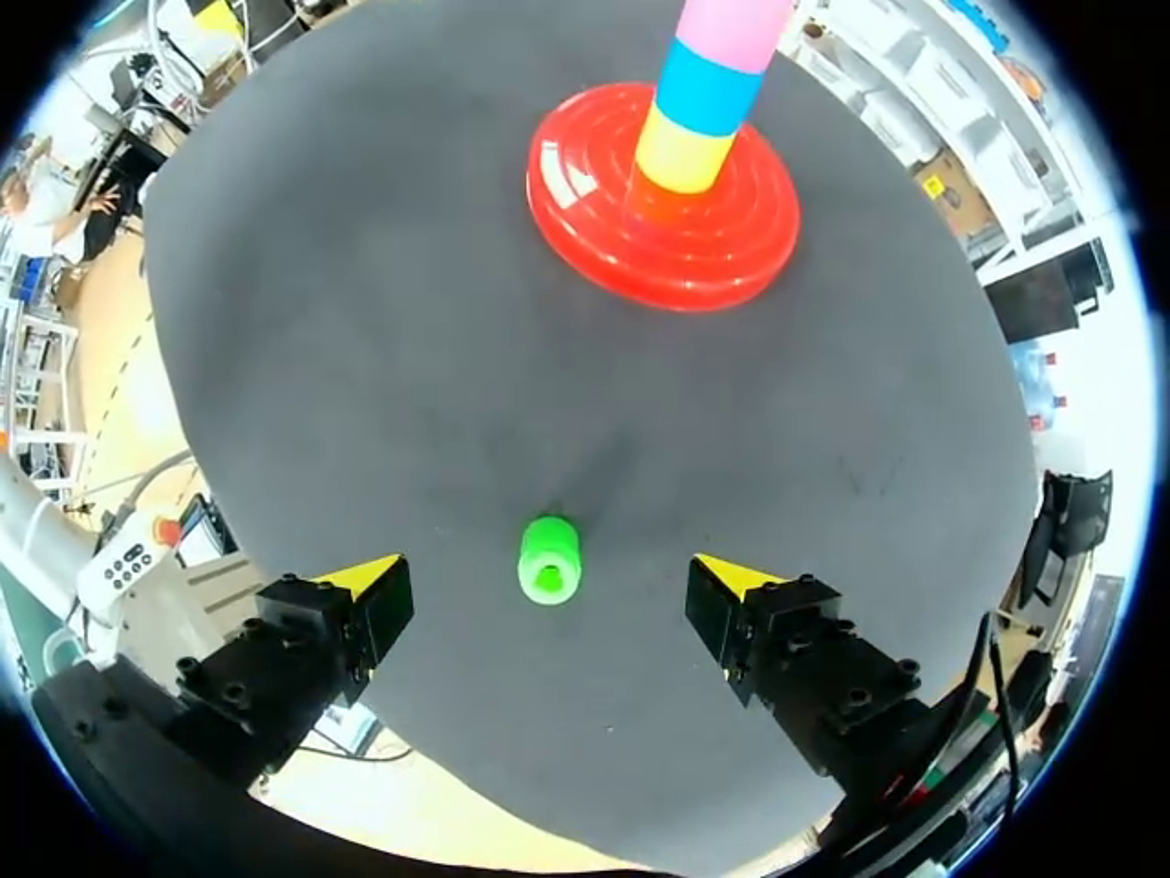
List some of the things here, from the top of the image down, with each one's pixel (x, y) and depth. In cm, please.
1. red inflatable ring toss: [635, 238], 17.2 cm
2. green cylinder: [549, 573], 14.1 cm

